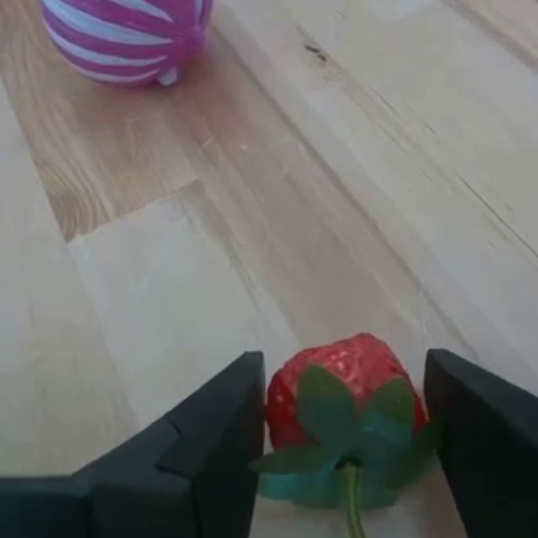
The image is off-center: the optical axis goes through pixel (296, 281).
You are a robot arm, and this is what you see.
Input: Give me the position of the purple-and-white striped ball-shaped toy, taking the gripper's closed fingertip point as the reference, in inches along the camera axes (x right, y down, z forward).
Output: [-2.4, -3.6, 1.5]
